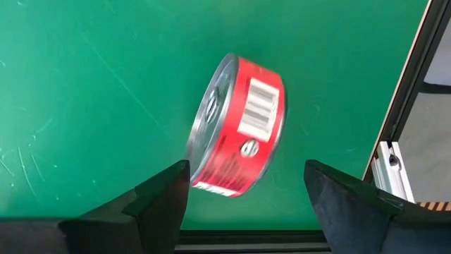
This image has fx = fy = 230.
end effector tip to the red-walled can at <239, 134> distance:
1.8 centimeters
